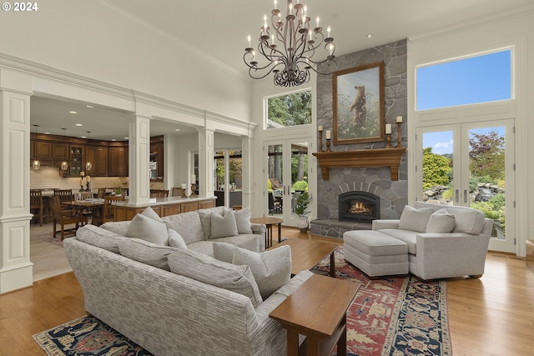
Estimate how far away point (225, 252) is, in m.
1.812
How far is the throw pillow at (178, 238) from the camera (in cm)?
265.4
